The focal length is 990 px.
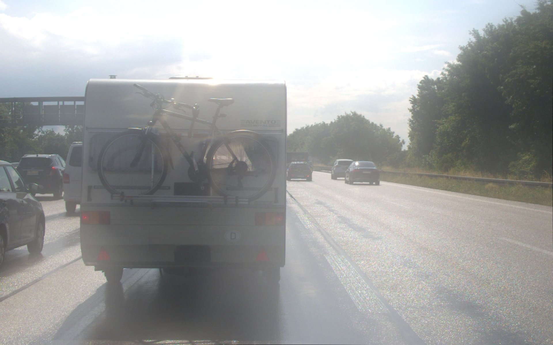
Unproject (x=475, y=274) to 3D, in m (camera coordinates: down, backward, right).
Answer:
(1.40, -13.09, 2.67)

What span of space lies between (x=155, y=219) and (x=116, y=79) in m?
2.30

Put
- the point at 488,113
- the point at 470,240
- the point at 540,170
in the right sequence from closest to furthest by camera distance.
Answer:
the point at 470,240, the point at 540,170, the point at 488,113

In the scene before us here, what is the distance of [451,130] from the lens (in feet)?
238

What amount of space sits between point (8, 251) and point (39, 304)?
3117 mm

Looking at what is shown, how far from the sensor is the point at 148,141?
32.2 ft

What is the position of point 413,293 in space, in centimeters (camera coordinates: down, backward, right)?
(141, -1126, 158)

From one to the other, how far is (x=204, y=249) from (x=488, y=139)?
54.9m

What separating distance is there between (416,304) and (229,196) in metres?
2.37

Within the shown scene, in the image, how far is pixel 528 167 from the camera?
48.9 meters

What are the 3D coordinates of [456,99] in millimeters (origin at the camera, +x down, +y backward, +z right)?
(-5106, -72401, 13369)

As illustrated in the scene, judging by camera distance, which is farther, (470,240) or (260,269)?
(470,240)

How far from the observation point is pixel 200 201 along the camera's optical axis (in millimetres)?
9608

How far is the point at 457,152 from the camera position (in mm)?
71542

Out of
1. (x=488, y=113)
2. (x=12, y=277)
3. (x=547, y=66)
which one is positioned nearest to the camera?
(x=12, y=277)

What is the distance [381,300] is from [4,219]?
16.3ft

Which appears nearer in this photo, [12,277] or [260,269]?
[260,269]

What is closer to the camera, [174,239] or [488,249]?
[174,239]

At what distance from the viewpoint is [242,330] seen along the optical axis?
29.7 feet

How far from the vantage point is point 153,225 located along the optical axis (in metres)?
9.95

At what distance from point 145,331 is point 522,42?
43534mm

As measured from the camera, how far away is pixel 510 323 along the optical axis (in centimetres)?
921

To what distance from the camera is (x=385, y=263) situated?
14470 millimetres
